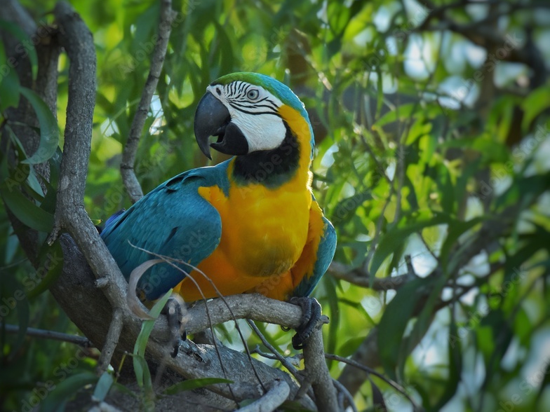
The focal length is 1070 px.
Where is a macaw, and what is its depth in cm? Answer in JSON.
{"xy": [236, 205], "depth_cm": 127.6}
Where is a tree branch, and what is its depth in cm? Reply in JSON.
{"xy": [79, 168], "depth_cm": 118.1}
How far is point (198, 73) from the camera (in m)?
1.54
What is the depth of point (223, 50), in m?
1.54
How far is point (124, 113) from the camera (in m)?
1.56
